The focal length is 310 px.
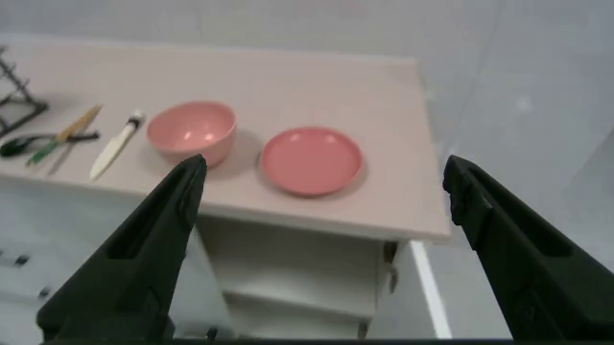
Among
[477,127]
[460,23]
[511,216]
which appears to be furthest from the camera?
[477,127]

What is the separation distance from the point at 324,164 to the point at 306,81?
298 mm

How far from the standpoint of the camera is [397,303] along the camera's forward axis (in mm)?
496

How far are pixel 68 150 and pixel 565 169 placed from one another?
134.9 centimetres

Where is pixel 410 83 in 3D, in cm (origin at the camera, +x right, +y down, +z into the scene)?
(24.8, -20.9, 71.4)

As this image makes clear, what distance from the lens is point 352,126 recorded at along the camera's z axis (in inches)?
23.53

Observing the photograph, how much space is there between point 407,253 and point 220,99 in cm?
50.2

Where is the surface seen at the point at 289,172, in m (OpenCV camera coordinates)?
(-0.022, -0.004, 0.515)

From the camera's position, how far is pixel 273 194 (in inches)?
18.82

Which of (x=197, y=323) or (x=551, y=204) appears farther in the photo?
(x=551, y=204)

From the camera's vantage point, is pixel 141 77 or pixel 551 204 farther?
pixel 551 204

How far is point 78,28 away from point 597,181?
84.77 inches

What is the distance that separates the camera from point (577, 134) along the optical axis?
895 mm

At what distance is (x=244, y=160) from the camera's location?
53.8 cm

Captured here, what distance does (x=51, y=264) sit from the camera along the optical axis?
2.622 ft

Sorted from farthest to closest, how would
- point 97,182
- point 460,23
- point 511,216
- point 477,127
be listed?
point 477,127
point 460,23
point 97,182
point 511,216

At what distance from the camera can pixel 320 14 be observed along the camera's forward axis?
0.799m

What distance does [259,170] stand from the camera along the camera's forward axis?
51.9 centimetres

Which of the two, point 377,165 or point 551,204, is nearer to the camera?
point 377,165

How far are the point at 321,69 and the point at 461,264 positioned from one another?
0.920 meters

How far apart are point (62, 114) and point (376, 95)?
68.7 cm

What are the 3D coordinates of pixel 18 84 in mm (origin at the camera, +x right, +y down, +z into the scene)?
(-584, -186, 639)

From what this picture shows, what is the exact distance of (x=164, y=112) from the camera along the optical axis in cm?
53.3
